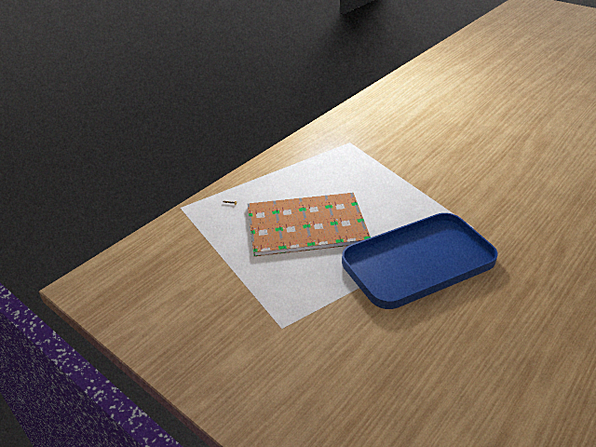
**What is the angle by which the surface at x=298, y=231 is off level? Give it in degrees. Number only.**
0

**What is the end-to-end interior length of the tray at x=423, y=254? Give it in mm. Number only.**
239

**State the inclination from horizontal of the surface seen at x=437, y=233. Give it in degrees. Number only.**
0

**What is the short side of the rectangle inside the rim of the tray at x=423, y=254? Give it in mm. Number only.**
140

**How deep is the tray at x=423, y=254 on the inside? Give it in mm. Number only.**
15

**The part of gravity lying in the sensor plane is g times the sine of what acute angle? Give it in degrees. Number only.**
51

